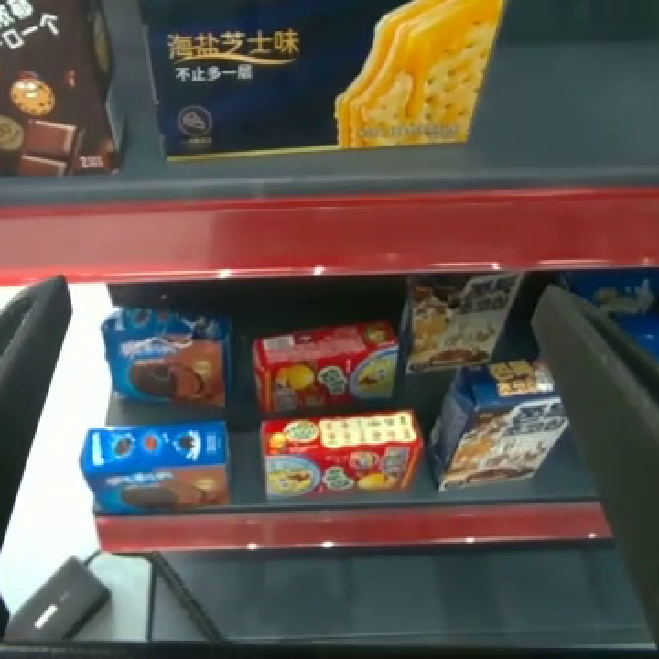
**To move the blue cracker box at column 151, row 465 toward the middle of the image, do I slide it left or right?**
right

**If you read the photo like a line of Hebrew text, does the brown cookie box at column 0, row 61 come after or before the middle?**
after

